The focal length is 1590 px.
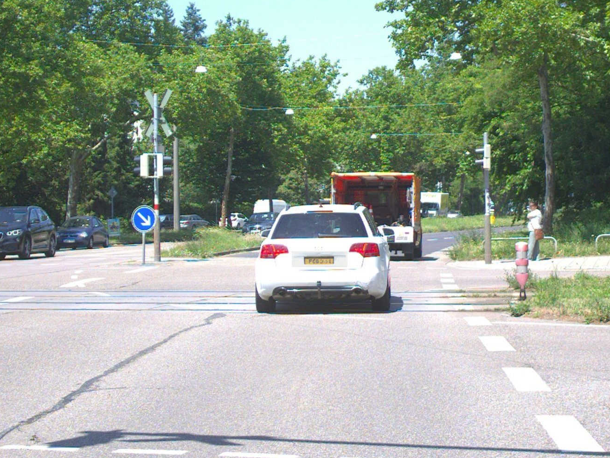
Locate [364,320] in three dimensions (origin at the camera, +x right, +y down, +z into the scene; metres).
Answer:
(0.71, 1.09, 19.05)

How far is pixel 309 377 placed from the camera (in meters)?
12.9

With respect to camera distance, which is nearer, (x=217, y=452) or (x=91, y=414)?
(x=217, y=452)

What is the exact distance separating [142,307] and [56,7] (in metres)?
49.0

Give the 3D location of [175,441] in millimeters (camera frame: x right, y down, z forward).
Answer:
(-790, 1285, 9723)

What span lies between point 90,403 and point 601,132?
47081mm

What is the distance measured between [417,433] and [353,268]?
9.71 m

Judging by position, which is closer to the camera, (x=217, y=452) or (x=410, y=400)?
(x=217, y=452)

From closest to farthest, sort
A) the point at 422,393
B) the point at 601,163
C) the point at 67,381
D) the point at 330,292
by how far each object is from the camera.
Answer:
1. the point at 422,393
2. the point at 67,381
3. the point at 330,292
4. the point at 601,163

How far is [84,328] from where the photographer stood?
18.6 meters

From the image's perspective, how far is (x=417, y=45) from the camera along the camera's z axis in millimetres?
51009

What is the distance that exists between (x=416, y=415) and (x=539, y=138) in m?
51.0

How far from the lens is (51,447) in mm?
9648

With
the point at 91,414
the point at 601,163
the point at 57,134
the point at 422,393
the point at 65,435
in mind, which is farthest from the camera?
the point at 57,134

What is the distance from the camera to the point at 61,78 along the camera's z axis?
2665 inches

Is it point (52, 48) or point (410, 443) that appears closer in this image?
point (410, 443)

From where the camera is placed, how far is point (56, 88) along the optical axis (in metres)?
78.6

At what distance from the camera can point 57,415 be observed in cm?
1088

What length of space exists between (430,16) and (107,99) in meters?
31.1

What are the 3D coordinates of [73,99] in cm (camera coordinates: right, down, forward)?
(-1061, -587, 7296)

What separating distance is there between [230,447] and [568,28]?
35.8 meters

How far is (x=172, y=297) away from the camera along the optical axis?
25150 millimetres

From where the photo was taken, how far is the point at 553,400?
11389mm
